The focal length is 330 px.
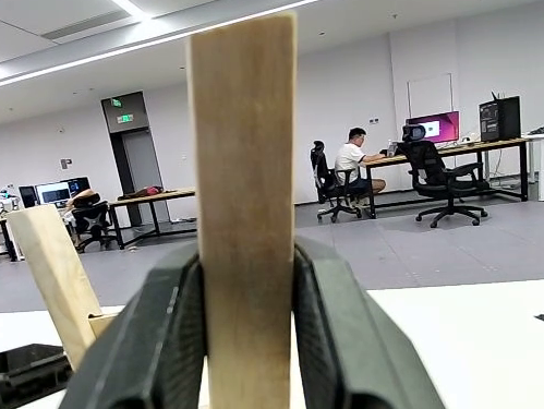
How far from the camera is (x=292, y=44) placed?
0.243ft

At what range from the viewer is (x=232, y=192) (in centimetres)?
7.6

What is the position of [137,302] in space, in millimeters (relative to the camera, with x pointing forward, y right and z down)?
(68, -28, 21)

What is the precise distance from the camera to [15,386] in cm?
23.1

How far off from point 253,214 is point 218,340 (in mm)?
34

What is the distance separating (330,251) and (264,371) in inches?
1.40

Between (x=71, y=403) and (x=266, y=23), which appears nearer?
(x=71, y=403)

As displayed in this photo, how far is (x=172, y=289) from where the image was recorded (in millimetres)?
71

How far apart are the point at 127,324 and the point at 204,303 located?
0.072 ft

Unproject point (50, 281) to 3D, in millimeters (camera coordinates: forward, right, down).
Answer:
(235, -162, 57)

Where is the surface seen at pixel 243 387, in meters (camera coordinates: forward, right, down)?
(0.086, -0.008, 0.048)

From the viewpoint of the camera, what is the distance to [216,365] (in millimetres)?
85

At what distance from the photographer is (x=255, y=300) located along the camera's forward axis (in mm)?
80

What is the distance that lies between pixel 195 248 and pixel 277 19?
58 millimetres

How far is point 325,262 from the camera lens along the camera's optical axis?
7.9 cm

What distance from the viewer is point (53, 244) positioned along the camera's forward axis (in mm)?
241

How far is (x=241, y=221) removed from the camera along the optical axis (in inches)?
3.04
